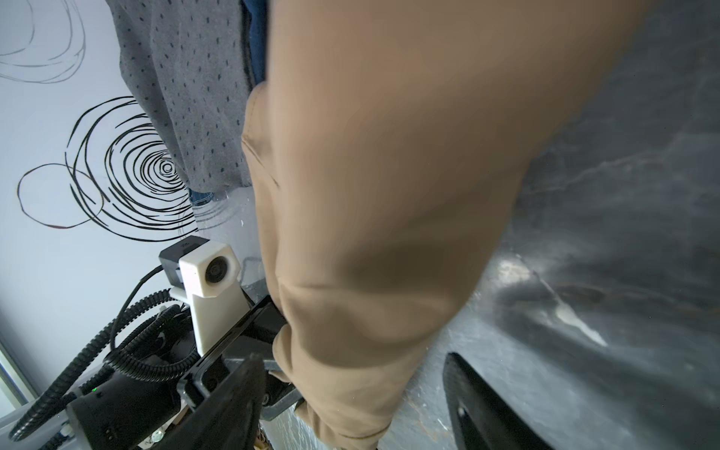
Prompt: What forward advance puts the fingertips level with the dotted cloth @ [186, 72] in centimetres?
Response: 21.3 centimetres.

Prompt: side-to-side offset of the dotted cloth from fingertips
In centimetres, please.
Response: Left by 16.3 centimetres.

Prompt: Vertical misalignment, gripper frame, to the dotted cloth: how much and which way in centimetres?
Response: Up by 10.2 centimetres.

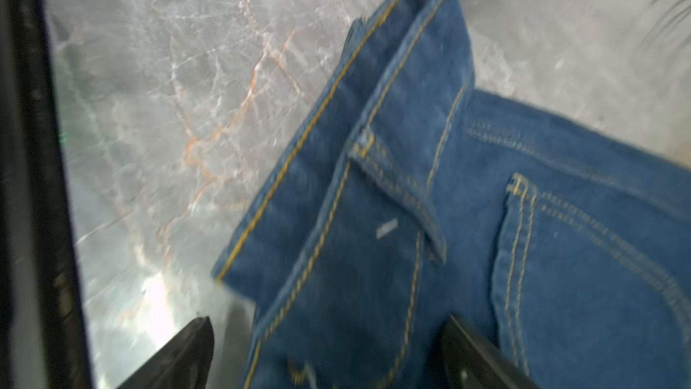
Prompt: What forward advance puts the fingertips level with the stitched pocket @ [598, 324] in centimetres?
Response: 2.8 centimetres.

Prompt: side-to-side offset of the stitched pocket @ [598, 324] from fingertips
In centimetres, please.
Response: Right by 14.1 centimetres.

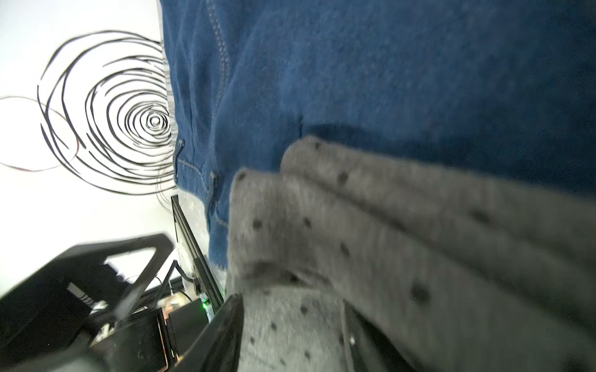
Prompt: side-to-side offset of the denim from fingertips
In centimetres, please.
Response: Right by 4.2 centimetres.

